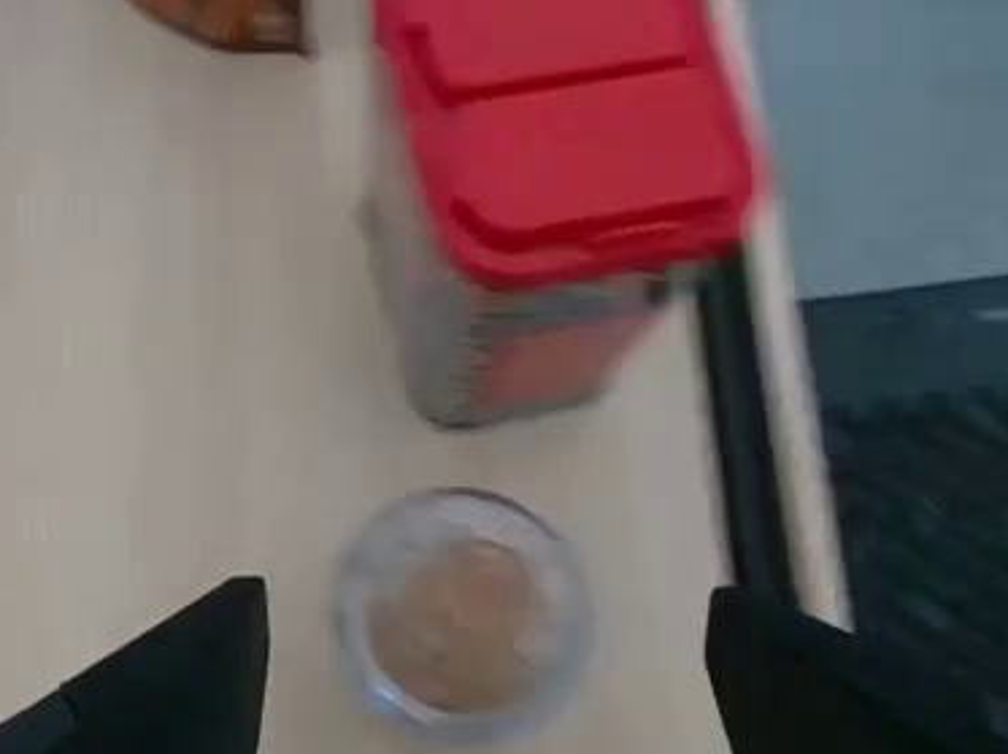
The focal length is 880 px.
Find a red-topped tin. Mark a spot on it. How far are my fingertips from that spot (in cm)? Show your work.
Where the fingertips would meet: at (493, 619), depth ≈ 10.9 cm
Red-topped tin: at (563, 101), depth ≈ 12.0 cm
Ahead = object depth - fingertip depth = 12.0 - 10.9 = 1.1 cm
Right of the fingertips ≈ 1.1 cm
Down from the fingertips ≈ -6.9 cm
Straight-line distance = √(ahead² + right² + down²) = √(1.1² + 1.1² + (-6.9)²) = 7.1 cm
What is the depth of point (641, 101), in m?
0.121
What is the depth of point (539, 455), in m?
0.193
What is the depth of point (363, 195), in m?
0.206
